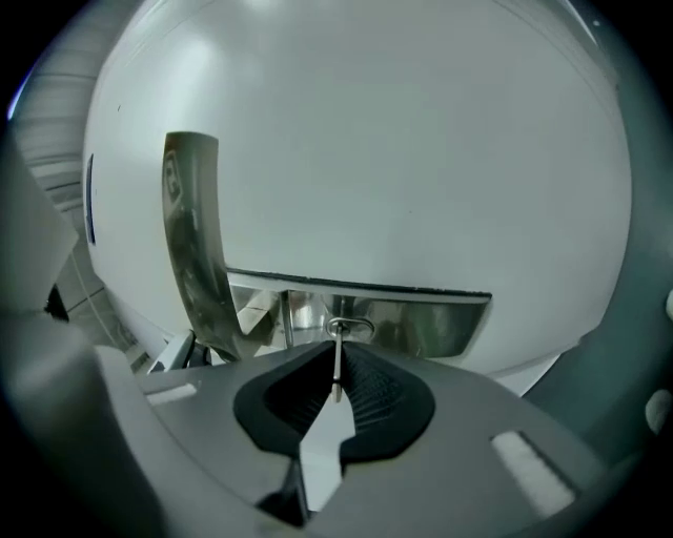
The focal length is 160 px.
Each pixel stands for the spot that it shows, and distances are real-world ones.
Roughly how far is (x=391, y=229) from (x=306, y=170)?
8.2 centimetres

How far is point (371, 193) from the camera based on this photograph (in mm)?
115

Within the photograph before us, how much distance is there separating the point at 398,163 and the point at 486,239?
0.349ft

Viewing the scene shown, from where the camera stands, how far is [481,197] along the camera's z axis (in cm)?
10.4

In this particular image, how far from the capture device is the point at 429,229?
4.68 inches

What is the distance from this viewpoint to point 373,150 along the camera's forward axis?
0.10 m

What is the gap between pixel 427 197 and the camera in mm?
111

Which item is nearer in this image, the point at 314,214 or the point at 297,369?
the point at 297,369

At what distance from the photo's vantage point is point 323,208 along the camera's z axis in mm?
121

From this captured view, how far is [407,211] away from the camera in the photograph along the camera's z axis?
0.381ft

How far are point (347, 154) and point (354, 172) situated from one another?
0.60 inches

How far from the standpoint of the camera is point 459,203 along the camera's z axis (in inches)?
4.29

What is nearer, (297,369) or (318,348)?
(297,369)

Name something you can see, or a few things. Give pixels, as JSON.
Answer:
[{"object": "metal plate", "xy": [441, 321]}, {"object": "key", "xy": [337, 378]}, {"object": "door lock", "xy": [351, 327]}]

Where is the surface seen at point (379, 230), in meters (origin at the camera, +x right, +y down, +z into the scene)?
(0.032, -0.029, 0.123)

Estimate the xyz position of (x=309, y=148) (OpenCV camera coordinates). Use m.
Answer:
(-0.023, -0.092, 0.107)
